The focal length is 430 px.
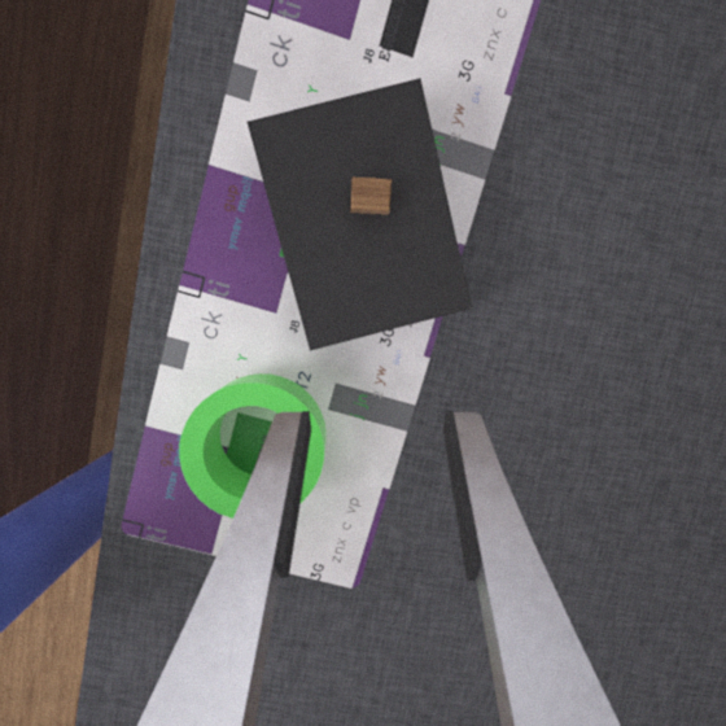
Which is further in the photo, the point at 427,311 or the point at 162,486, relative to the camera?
the point at 162,486

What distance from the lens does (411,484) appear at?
0.39m

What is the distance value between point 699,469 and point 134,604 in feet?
1.78

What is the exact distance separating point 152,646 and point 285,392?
0.944ft

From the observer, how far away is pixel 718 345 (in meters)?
0.39

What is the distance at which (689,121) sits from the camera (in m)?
0.37

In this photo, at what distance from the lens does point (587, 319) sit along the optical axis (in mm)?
384

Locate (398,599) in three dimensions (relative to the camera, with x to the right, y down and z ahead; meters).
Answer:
(0.034, 0.225, 0.408)

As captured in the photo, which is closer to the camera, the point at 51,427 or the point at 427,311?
the point at 427,311

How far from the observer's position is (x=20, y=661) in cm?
104.4

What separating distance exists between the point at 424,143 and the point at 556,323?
0.632 ft

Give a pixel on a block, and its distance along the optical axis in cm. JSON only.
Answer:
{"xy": [371, 196], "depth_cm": 30.1}

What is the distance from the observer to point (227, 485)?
13.67 inches

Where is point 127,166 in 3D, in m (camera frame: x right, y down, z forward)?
(-0.505, -0.421, 0.920)

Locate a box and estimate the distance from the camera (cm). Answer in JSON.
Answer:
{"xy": [361, 250], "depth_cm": 31.7}

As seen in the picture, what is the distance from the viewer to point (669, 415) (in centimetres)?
39.9

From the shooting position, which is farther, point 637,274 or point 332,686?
point 332,686

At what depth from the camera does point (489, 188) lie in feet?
1.20

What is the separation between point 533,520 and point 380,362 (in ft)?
0.69
